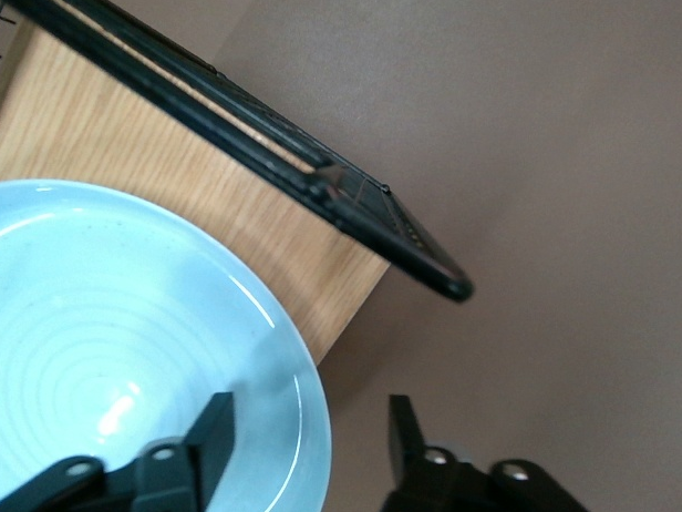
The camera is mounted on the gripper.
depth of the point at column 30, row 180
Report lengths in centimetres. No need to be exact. I'd estimate 14 centimetres.
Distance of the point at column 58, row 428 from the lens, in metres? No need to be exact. I'd estimate 0.17 metres.
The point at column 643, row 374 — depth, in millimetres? That's 326 millimetres.
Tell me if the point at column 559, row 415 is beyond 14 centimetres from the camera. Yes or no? yes
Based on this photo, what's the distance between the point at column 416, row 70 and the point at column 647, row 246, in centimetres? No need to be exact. About 21 centimetres apart.
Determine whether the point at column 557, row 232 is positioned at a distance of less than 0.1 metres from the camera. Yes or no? no
